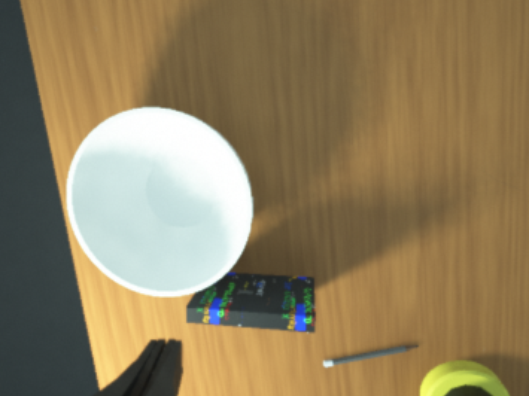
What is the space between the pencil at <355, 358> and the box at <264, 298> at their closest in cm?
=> 9 cm.
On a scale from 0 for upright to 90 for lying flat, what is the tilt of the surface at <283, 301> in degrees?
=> 0°.
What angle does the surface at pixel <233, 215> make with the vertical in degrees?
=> 44°.
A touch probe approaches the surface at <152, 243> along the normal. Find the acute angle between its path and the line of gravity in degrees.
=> 41°.
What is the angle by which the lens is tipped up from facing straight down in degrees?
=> 14°.
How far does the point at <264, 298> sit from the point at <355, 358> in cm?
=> 15 cm.
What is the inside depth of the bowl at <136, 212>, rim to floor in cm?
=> 7 cm.
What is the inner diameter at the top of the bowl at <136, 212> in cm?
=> 18 cm.
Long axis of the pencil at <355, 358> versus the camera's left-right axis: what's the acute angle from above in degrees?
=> 18°.
